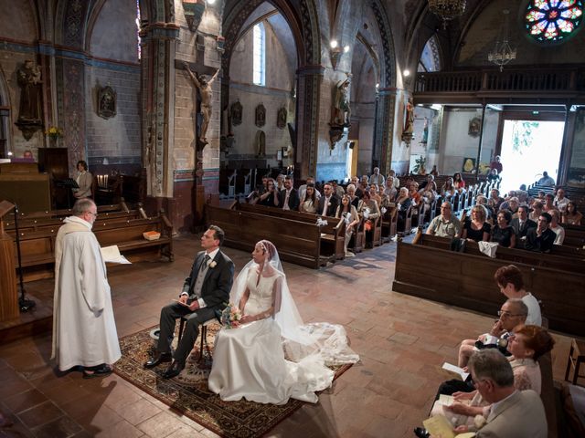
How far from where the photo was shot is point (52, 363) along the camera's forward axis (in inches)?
194

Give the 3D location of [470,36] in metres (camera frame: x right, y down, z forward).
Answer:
(8.79, -9.01, 22.62)

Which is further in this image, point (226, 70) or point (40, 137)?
point (226, 70)

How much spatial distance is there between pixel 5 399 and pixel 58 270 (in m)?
1.28

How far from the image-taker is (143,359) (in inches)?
201

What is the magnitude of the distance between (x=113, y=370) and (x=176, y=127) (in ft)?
22.3

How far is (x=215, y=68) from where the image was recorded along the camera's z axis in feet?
35.9

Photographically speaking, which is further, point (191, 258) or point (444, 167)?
point (444, 167)

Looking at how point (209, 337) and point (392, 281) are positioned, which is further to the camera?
point (392, 281)

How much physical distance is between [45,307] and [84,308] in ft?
6.00

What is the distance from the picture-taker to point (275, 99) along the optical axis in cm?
2348

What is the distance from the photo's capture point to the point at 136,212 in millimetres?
9008

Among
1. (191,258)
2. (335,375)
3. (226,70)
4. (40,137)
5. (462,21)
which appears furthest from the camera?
(462,21)

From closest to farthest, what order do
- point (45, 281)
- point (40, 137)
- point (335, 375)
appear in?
point (335, 375)
point (45, 281)
point (40, 137)

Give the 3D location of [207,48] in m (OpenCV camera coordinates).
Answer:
(-2.02, -4.03, 10.83)

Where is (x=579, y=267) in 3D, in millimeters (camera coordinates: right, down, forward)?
(4243, 722, 6758)

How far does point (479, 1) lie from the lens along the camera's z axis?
71.2ft

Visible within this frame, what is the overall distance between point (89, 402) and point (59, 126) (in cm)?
1209

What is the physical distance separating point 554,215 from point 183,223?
790cm

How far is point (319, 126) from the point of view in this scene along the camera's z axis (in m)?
15.4

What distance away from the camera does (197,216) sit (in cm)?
1123

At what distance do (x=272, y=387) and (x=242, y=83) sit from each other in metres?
18.8

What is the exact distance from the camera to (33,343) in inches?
211
